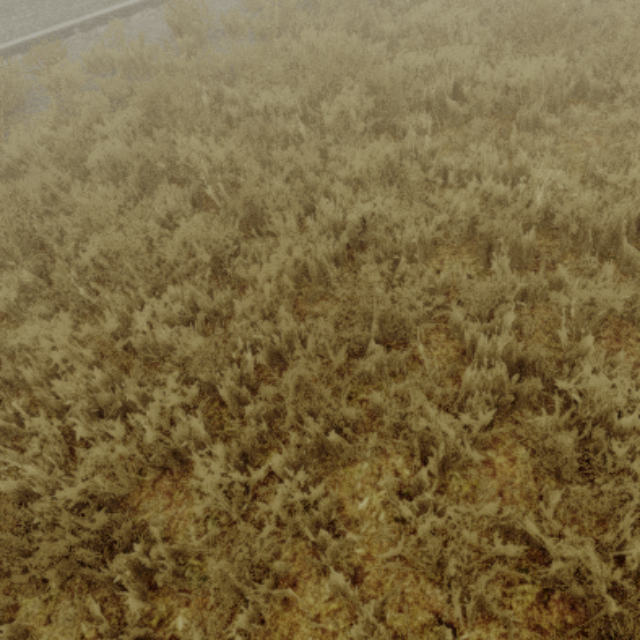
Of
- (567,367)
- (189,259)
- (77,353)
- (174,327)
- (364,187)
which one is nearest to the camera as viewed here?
(567,367)

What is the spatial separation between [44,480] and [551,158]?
442 centimetres

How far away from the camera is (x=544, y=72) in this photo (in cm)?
537

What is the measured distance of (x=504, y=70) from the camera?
5.17 metres

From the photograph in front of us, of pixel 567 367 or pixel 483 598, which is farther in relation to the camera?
pixel 567 367

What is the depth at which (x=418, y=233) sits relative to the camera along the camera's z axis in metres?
3.99

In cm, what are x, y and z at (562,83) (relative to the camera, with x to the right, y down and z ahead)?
(236, -228, 518)

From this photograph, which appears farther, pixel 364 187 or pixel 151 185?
pixel 151 185

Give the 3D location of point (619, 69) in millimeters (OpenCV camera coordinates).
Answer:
(2948, -2448, 5251)

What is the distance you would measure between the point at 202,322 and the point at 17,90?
576 centimetres

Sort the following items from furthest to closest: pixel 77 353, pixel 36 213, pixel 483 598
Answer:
1. pixel 36 213
2. pixel 77 353
3. pixel 483 598

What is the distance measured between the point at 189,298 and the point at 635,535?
10.7ft

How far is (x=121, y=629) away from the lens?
2740mm

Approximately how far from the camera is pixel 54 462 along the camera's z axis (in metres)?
3.31

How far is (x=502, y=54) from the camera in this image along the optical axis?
5.72 m

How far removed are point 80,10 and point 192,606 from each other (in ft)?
34.0

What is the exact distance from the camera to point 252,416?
340 cm

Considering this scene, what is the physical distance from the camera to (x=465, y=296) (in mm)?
3519

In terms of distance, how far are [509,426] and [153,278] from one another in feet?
9.57

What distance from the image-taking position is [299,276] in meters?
4.26

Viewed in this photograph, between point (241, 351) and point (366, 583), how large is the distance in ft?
5.82

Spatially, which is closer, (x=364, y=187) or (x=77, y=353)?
(x=77, y=353)

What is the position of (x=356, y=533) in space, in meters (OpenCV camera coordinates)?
(0.21, 1.22, 2.88)
